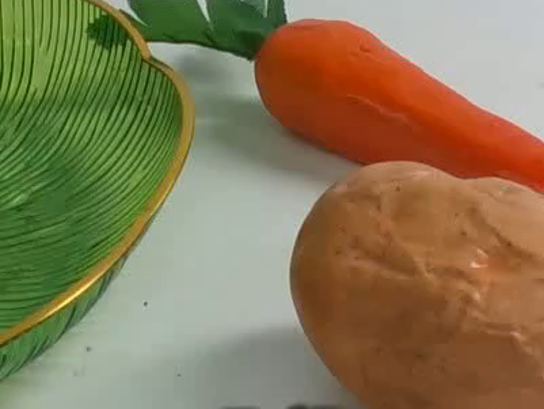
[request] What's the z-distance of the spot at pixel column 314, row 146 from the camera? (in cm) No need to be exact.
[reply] I'd say 44 centimeters.
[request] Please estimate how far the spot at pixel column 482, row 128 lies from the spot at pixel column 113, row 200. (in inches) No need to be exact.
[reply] My estimate is 5 inches.
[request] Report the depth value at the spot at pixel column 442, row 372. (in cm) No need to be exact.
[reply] The depth is 29 centimeters.
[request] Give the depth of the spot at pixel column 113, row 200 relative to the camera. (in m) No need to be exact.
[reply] About 0.39 meters.
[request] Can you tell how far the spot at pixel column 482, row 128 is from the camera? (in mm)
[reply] The camera is 390 millimeters from the spot at pixel column 482, row 128.
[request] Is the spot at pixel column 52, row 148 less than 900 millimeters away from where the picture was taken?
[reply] yep
